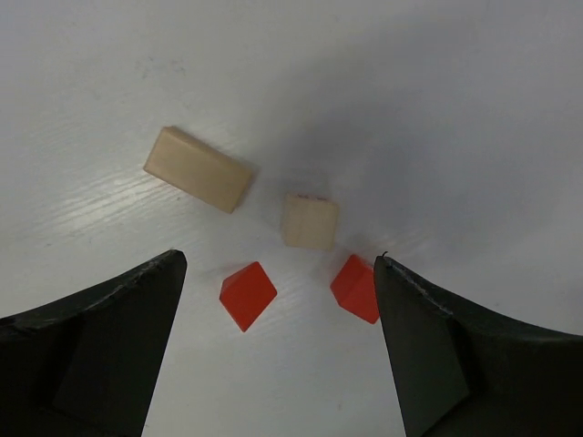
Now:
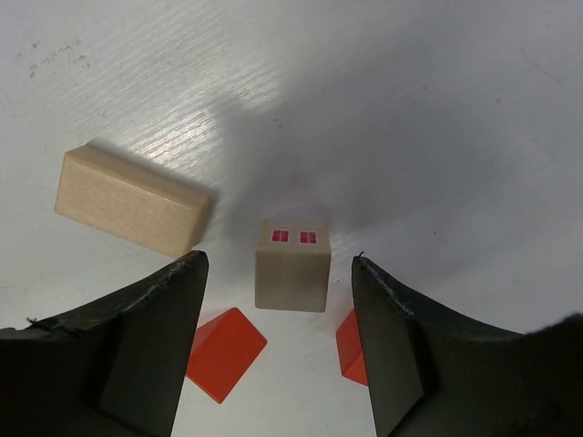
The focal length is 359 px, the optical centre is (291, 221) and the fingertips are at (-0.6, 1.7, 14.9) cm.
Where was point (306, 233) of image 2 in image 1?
[320, 197]
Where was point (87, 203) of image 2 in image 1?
[170, 165]
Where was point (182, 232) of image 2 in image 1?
[234, 193]
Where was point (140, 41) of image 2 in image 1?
[223, 62]
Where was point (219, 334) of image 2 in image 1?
[245, 279]
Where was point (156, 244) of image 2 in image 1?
[213, 201]
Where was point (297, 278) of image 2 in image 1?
[314, 225]
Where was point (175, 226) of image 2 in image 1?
[230, 187]
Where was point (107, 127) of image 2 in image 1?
[189, 116]
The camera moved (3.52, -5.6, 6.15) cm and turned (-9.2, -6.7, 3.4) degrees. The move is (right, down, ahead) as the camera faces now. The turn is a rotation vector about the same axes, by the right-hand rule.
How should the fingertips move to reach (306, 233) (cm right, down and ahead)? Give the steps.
In image 1: (320, 197)
Lens distortion: small
With the camera's turn undone = (320, 197) rotated by (9.2, 6.7, -3.4) degrees = (361, 134)
Shift in y = 134 − 233 = -99 px
Pixels from centre = 134 − 221 = -87 px
Depth = (focal length × move down − pixels from centre × move ahead) / shift = (359 × (-5.6) − (-87) × 6.15) / (-99) = (-2010.4 − (-535.05)) / (-99) = -1475.35 / (-99) = 14.9 cm
Right of the camera = (x − centre x) × depth / focal length = (306 − 291) × 14.9 / 359 = 0.6 cm
Down from the camera = (y − centre y) × depth / focal length = (233 − 221) × 14.9 / 359 = 0.5 cm
Offset = (right, down, depth) − fingertips = (0.6, 0.5, 14.9) − (-0.6, 1.7, 14.9) = (1.2, -1.2, 0.0) cm
Between the fingers? maybe
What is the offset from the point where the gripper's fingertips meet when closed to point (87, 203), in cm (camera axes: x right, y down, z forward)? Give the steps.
In image 1: (170, 165)
Lens distortion: small
With the camera's turn undone = (170, 165) rotated by (9.2, 6.7, -3.4) degrees = (207, 113)
Shift in x = 207 − 87 = 120 px
Pixels from centre = 207 − 291 = -84 px
Depth = (focal length × move right − pixels from centre × move ahead) / shift = (359 × 3.52 − (-84) × 6.15) / 120 = (1263.68 − (-516.6)) / 120 = 1780.28 / 120 = 14.8 cm
Right of the camera = (x − centre x) × depth / focal length = (87 − 291) × 14.8 / 359 = -8.4 cm
Down from the camera = (y − centre y) × depth / focal length = (203 − 221) × 14.8 / 359 = -0.7 cm
Offset = (right, down, depth) − fingertips = (-8.4, -0.7, 14.8) − (-0.6, 1.7, 14.9) = (-7.8, -2.4, -0.1) cm
Between the fingers? no
